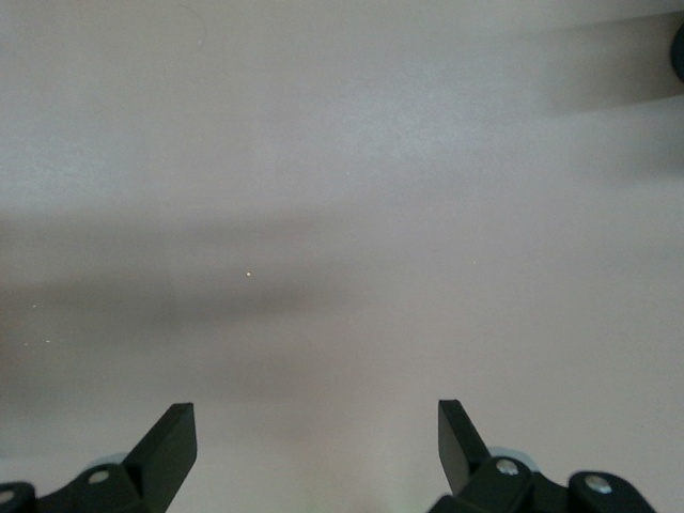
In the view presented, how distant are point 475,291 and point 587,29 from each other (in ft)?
1.169

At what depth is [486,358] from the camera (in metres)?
0.599

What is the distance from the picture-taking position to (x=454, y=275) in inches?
22.54

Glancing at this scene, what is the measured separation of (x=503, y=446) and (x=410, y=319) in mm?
256

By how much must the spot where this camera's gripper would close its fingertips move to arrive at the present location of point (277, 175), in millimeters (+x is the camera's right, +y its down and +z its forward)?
(-78, -168, 381)

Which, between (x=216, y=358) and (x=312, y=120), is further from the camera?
(x=216, y=358)

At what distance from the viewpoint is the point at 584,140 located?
53.3 centimetres

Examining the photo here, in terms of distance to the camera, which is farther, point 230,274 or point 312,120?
point 230,274

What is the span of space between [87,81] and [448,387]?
0.641 metres

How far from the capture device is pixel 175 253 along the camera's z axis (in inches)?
22.34

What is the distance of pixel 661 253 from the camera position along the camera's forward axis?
56.4 cm

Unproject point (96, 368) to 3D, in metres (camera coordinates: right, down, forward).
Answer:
(-0.365, 0.162, 0.604)

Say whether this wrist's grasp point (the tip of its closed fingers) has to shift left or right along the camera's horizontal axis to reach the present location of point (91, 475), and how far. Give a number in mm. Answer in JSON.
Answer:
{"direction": "left", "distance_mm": 53}

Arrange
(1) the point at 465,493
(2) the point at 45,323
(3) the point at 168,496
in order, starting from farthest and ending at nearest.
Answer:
(2) the point at 45,323 > (3) the point at 168,496 > (1) the point at 465,493

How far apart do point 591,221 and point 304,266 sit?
0.395 m

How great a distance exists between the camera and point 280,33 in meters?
0.508

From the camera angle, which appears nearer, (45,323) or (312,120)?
(312,120)

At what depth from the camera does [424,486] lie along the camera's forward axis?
2.121 feet

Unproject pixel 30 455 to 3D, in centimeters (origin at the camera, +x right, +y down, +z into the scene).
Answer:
(-48.6, 30.6, 63.5)

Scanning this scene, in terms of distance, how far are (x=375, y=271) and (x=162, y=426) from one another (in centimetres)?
45.4

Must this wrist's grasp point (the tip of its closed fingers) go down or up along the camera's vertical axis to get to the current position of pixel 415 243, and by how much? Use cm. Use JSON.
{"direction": "up", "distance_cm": 8.0}

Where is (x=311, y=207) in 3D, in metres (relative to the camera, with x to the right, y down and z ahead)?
(-0.044, -0.067, 0.554)

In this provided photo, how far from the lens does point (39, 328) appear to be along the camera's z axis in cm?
59.1

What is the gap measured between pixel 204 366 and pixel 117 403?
151mm

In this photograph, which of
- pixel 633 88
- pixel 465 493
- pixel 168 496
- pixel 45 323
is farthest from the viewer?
pixel 45 323

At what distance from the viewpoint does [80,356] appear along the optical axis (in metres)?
0.600

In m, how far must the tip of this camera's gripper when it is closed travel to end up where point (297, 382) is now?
0.464
